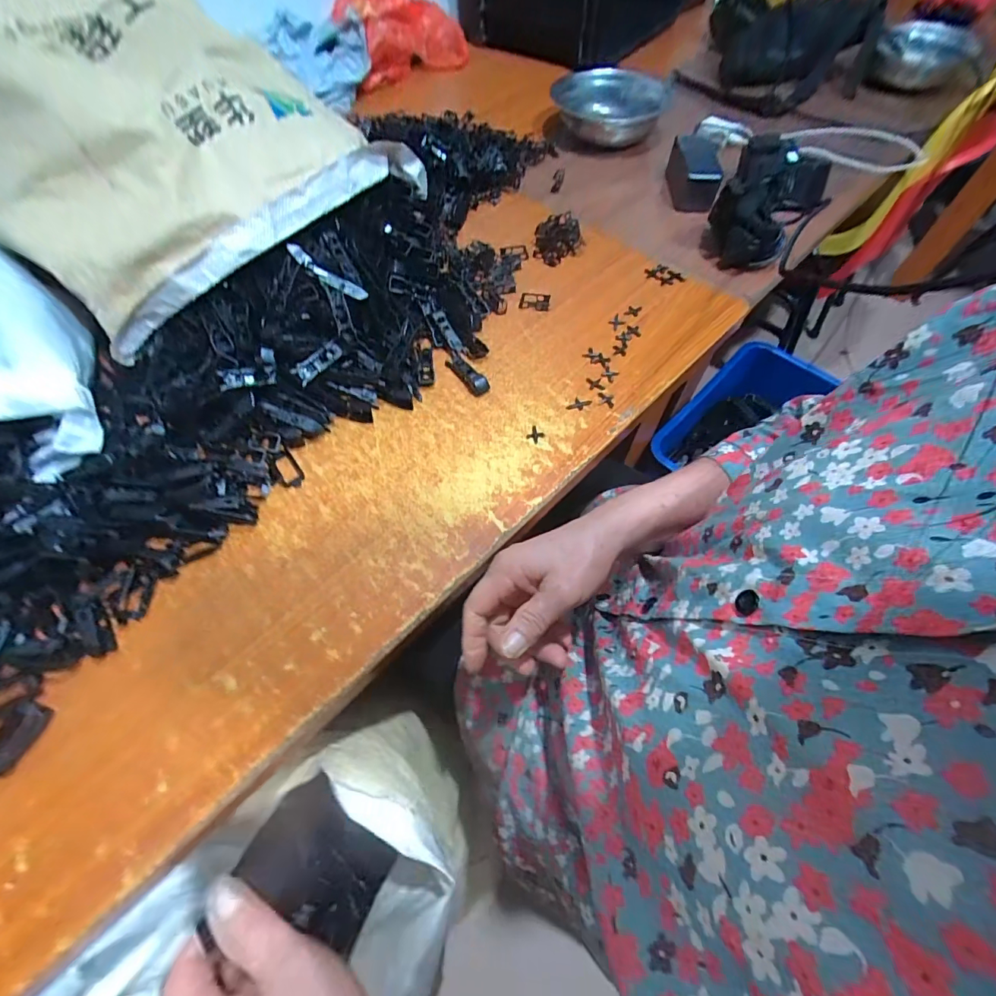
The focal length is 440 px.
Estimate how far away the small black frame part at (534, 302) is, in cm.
57.5
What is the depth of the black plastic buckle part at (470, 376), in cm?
51.2
